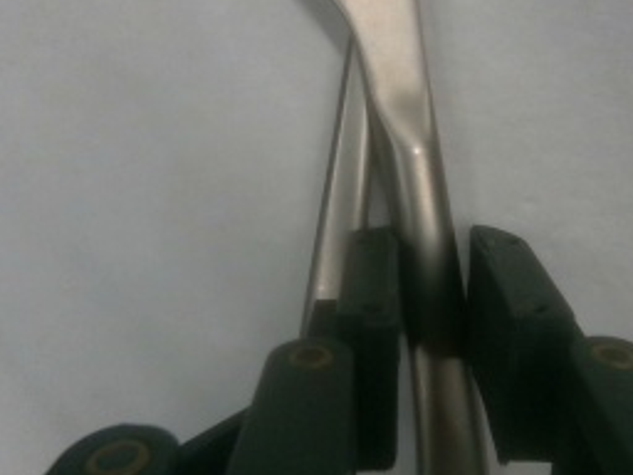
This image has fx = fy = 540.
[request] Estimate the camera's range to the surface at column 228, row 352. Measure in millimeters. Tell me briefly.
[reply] The surface at column 228, row 352 sits 114 mm from the camera.
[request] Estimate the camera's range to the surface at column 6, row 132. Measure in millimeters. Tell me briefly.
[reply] The surface at column 6, row 132 sits 113 mm from the camera.
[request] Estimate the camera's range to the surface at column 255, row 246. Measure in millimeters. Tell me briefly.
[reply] The surface at column 255, row 246 sits 110 mm from the camera.
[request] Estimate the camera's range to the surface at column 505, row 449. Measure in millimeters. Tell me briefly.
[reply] The surface at column 505, row 449 sits 73 mm from the camera.
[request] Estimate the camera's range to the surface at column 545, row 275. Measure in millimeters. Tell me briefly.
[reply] The surface at column 545, row 275 sits 75 mm from the camera.
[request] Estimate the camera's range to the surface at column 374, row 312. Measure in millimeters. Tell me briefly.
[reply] The surface at column 374, row 312 sits 72 mm from the camera.
